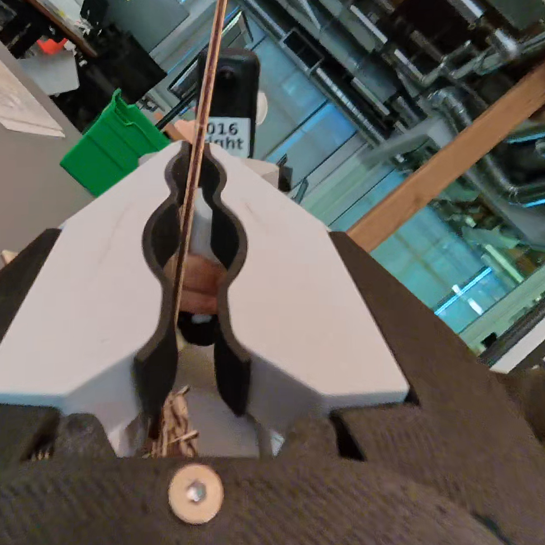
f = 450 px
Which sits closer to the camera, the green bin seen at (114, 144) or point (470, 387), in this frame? Pretty sure it's point (470, 387).
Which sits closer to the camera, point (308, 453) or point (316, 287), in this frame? Pretty sure it's point (308, 453).
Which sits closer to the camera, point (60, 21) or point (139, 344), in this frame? Pretty sure it's point (139, 344).
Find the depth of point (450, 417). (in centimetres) It's roughly 7.1 cm from the lens.
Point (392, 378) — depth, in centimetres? Somewhere near 7.4 cm.
